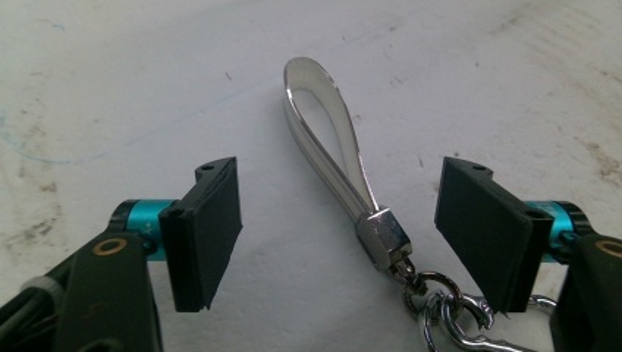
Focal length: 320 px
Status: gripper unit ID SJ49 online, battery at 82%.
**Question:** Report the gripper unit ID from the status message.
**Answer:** The unit ID is SJ49.

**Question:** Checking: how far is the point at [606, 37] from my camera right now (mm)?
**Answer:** It's 183mm away.

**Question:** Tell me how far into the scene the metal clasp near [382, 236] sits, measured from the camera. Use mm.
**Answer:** It's about 99mm away.

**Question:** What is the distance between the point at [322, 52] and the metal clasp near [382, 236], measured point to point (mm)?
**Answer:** Around 106mm.

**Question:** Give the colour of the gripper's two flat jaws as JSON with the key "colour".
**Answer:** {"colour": "black"}

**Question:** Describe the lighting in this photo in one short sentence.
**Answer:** The scene is lit by soft, fairly dim light with no harsh shadows.

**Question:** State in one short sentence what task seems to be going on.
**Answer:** The gripper seems to be about to pick up a keychain with a looped strap.

